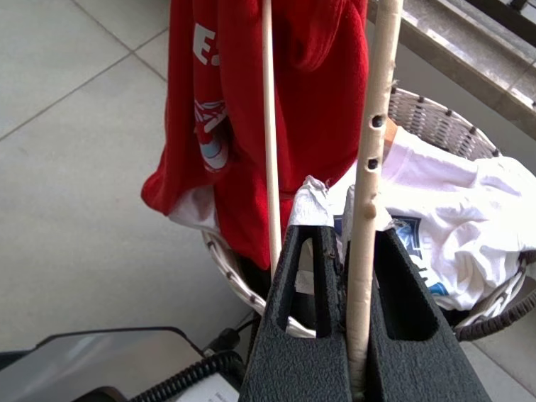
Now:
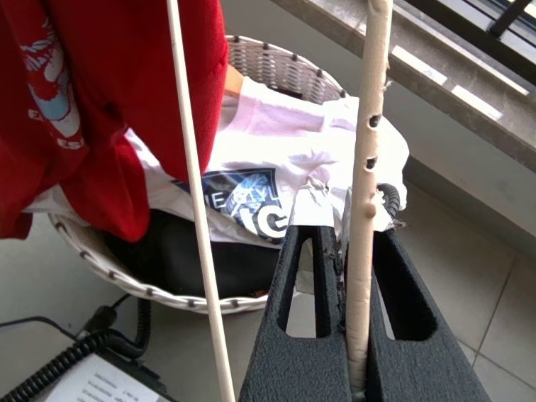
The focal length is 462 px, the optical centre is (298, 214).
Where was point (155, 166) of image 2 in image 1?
hidden
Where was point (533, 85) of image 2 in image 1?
out of view
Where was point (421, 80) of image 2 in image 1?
out of view
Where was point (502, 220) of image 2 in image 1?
out of view
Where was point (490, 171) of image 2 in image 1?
out of view
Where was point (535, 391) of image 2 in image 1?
out of view
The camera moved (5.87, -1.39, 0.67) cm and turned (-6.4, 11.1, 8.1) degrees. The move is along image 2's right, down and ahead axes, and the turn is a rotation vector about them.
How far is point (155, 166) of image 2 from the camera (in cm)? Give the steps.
In image 1: hidden, so can't triangulate
Estimated depth ≈ 50.4 cm
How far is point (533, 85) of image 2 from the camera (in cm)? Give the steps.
In image 1: out of view, so can't triangulate
Estimated depth ≈ 72.2 cm
